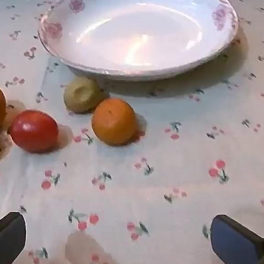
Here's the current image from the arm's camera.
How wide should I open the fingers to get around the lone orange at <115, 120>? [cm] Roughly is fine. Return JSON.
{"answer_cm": 3}
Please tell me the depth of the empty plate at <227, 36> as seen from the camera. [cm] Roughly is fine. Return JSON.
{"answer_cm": 26}
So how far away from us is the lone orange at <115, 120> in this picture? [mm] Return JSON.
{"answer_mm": 225}
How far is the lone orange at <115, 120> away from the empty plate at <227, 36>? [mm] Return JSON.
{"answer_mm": 126}
